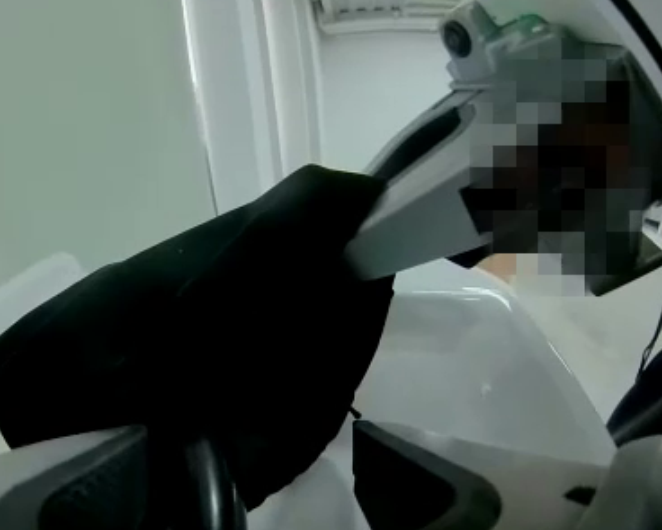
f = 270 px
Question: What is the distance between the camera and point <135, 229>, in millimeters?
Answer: About 556 millimeters from the camera.

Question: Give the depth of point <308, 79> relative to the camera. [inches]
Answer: 97.0 inches, roughly.

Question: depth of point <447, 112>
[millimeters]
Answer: 126 millimeters or so.

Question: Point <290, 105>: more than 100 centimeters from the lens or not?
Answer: yes

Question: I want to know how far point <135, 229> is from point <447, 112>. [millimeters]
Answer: Best guess: 682 millimeters.

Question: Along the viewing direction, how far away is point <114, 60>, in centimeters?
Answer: That's 43.5 centimeters.

